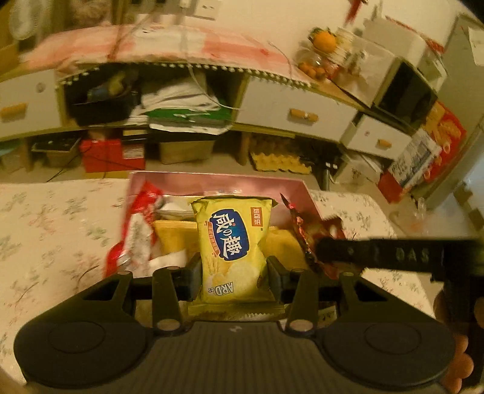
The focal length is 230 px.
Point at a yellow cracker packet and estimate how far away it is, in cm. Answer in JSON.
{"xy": [232, 225], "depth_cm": 14.1}
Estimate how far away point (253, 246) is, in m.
0.137
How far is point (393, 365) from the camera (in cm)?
3.5
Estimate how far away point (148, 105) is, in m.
0.576
